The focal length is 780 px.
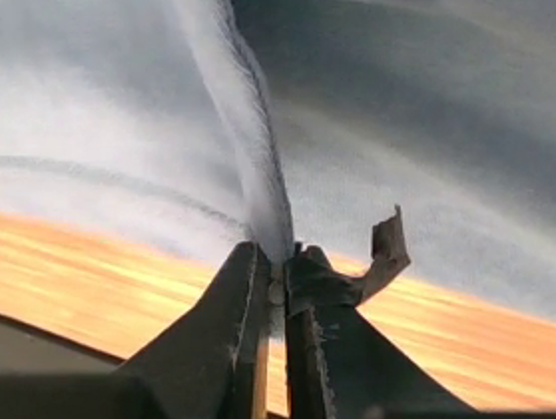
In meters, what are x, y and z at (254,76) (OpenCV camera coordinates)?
(-0.004, -0.023, 0.136)

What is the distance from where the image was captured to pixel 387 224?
14.8 centimetres

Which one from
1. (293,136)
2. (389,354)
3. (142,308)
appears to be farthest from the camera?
(142,308)

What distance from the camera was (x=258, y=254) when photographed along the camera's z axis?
134 mm

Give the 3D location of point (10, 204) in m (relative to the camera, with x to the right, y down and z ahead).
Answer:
(-0.081, -0.002, 0.237)

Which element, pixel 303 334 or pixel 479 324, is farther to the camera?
pixel 479 324

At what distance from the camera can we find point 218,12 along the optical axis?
0.13 m

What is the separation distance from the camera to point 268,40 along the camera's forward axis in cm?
16.1

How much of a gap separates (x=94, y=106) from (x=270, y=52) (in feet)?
0.17

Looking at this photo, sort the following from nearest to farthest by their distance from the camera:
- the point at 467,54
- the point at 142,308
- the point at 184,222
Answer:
the point at 467,54 → the point at 184,222 → the point at 142,308

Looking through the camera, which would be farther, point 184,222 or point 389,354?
point 184,222

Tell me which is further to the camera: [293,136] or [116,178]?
[116,178]

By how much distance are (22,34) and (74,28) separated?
0.054ft

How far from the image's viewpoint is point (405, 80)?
0.15 meters

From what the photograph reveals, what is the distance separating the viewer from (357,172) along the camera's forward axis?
17.5 centimetres

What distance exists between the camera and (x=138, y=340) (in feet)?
1.04

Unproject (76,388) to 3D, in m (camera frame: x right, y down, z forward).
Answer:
(-0.009, 0.008, 0.037)

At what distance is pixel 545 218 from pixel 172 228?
0.316 feet

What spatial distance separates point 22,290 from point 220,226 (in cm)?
18.0

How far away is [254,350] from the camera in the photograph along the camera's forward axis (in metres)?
0.11

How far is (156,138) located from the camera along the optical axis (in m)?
0.19

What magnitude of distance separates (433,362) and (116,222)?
0.10 meters

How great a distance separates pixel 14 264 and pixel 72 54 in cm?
16.3
